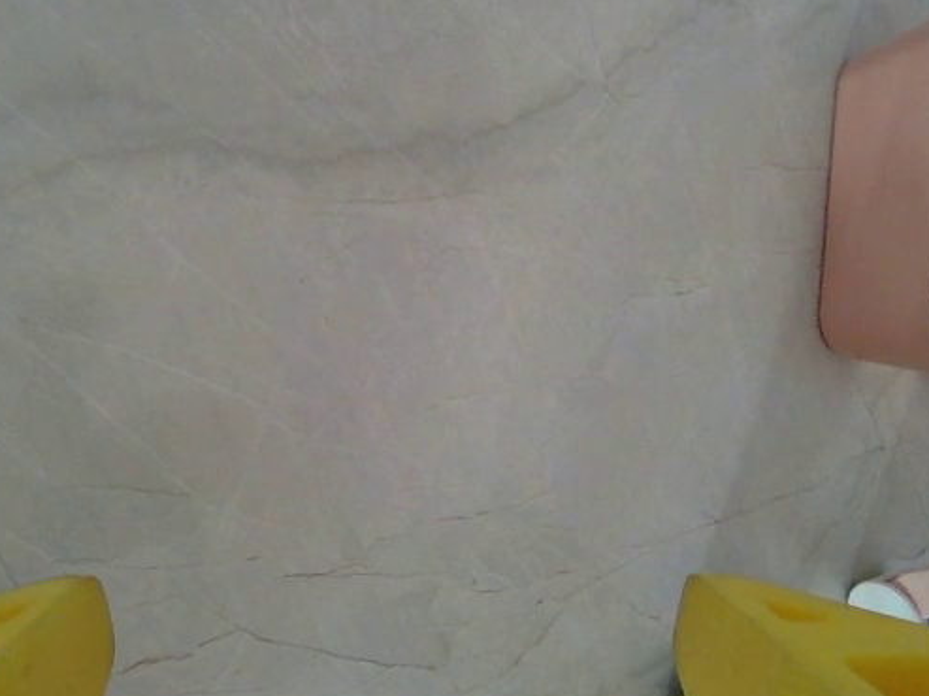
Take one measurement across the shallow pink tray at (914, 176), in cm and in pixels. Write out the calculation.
Real size ~ 11.5 cm
Opposite edges: (910, 33), (910, 366)
Size in pixels = 366 - 33 = 333 px
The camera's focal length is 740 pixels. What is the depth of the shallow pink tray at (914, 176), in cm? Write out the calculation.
Distance = focal length * real size / size in pixels = 740 * 11.5 / 333 = 25.6 cm
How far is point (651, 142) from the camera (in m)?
0.240
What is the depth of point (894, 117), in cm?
25.2
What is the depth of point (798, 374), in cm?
27.2
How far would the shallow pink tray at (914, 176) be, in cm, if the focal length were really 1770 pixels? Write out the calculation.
Distance = focal length * real size / size in pixels = 1770 * 11.5 / 333 = 61.1 cm
